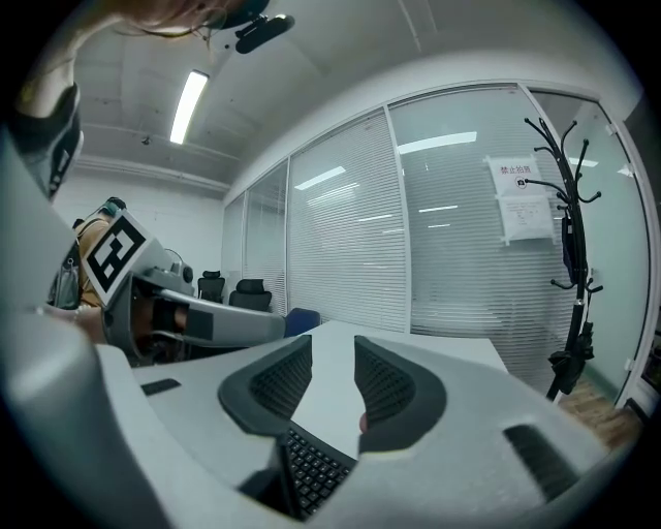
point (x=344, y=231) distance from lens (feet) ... 3.6
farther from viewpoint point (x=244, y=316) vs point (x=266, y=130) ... point (x=266, y=130)
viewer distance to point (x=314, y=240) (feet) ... 4.1
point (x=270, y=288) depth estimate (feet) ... 5.4
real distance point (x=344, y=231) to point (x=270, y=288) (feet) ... 3.6
